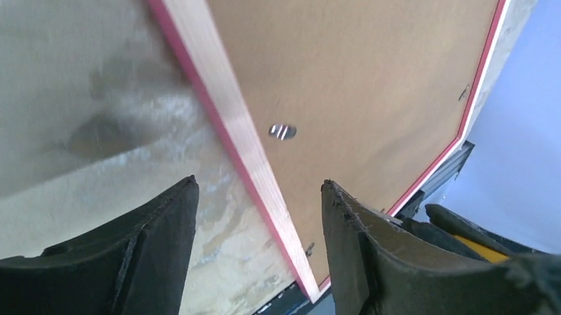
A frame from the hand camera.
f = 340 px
1. Is the robot's tool lined up with the board at pixel (332,33), allowing 0.74 in of error?
no
2. What is the depth gap between the gripper fingertips and the board at pixel (332,33), along the approach direction only? Measure in inches.
Around 3.3 in forward.
